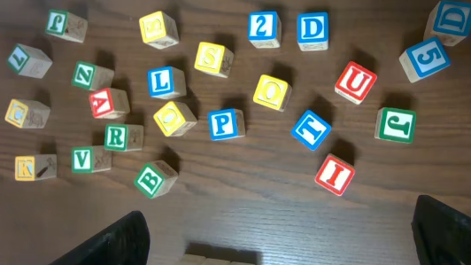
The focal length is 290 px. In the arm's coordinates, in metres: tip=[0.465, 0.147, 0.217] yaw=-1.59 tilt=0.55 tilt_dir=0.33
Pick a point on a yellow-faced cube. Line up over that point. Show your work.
Yellow-faced cube: pixel (273, 90)
Where the gripper would land: (314, 173)
Gap right in the picture ≈ -0.040 m
Gap up in the picture ≈ 0.084 m
Picture right, in the arm's axes = (cos(yaw), sin(yaw)) = (cos(-1.59), sin(-1.59)) = (-0.019, -1.000)
Picture up, in the arm's axes = (-sin(yaw), cos(yaw)) = (1.000, -0.019)
Move = gap right × picture right + gap up × picture up = -0.040 × (-0.019, -1.000) + 0.084 × (1.000, -0.019) = (0.085, 0.038) m
Goal = tip + move = (0.465, 0.147) + (0.085, 0.038) = (0.550, 0.185) m
Distance to move = √(0.085² + 0.038²) = 0.093 m
Lined up before moving (within 0.02 m)? 0.093 ≥ 0.02, so no
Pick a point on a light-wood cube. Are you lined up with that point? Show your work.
Light-wood cube: pixel (27, 114)
Where the gripper would land: (314, 173)
Gap right in the picture ≈ -0.357 m
Gap up in the picture ≈ 0.065 m
Picture right, in the arm's axes = (cos(yaw), sin(yaw)) = (cos(-1.59), sin(-1.59)) = (-0.019, -1.000)
Picture up, in the arm's axes = (-sin(yaw), cos(yaw)) = (1.000, -0.019)
Move = gap right × picture right + gap up × picture up = -0.357 × (-0.019, -1.000) + 0.065 × (1.000, -0.019) = (0.072, 0.356) m
Goal = tip + move = (0.465, 0.147) + (0.072, 0.356) = (0.537, 0.503) m
Distance to move = √(0.072² + 0.356²) = 0.363 m
Lined up (within 0.02 m)? 0.363 ≥ 0.02, so no
